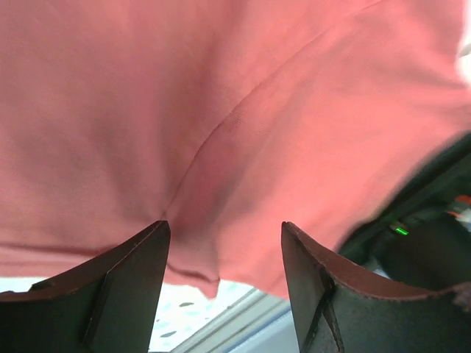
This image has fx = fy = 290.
<question>Straight-line distance, gripper fingertips to the red cloth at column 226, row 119?
A: 6 centimetres
B: 8 centimetres
C: 12 centimetres
D: 17 centimetres</question>
<answer>A</answer>
